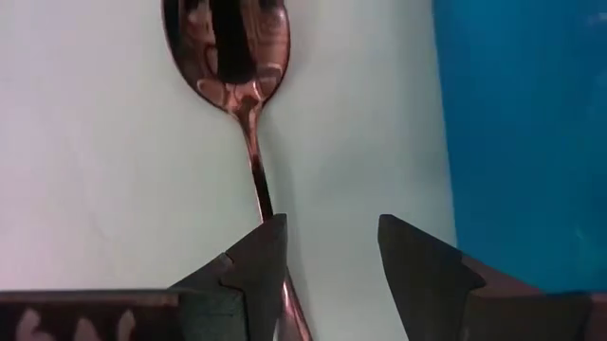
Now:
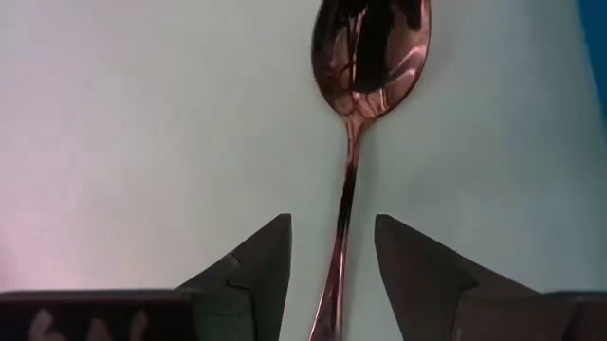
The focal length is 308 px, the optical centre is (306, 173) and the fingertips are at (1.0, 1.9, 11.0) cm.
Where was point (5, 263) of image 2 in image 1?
out of view
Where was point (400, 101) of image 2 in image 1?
[276, 89]
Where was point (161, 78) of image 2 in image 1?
out of view
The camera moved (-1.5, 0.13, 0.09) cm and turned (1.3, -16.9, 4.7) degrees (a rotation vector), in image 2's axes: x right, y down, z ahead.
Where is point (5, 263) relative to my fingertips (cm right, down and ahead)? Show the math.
Match in image 1: out of view, so can't triangulate
Depth ≈ 14.4 cm
Right of the camera ≈ -14.2 cm
Down from the camera ≈ 4.3 cm
From the fingertips = (right, down, depth) - fingertips = (-14.2, 4.3, 14.4) - (1.0, 1.9, 11.0) = (-15.2, 2.4, 3.4) cm
Between the fingers? no
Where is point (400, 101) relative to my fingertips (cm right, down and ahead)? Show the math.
Match in image 1: (276, 89)
Lens distortion: small
Without the rotation = (276, 89) rotated by (-1.3, 16.9, -4.7) degrees = (361, 95)
Shift in x = 361 - 400 = -39 px
Pixels from centre = 361 - 306 = 55 px
Depth = (focal length · move right - pixels from centre · move ahead) / shift = (308 · (-1.5) - 55 · 0.09) / (-39) = (-462 - 4.95) / (-39) = -466.95 / (-39) = 12.0 cm
Right of the camera = (x - centre x) · depth / focal length = (400 - 306) · 12.0 / 308 = 3.7 cm
Down from the camera = (y - centre y) · depth / focal length = (101 - 173) · 12.0 / 308 = -2.8 cm
From the fingertips = (right, down, depth) - fingertips = (3.7, -2.8, 12.0) - (1.0, 1.9, 11.0) = (2.7, -4.7, 1.0) cm
Between the fingers? no
